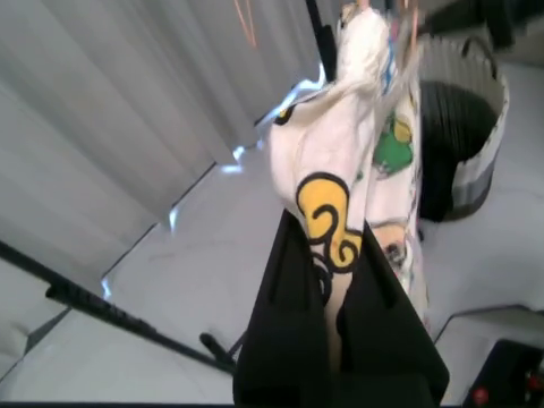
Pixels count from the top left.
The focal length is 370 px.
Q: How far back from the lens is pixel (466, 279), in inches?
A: Roughly 43.9 inches.
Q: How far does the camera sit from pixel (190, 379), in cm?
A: Looks like 122.0 centimetres.
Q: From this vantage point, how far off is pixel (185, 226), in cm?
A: Close to 160.7 centimetres.
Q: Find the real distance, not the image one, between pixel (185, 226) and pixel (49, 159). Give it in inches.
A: About 22.4 inches, straight-line.
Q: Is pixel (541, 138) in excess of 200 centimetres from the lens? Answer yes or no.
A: no
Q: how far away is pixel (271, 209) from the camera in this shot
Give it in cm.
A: The camera is 151.2 centimetres from pixel (271, 209).
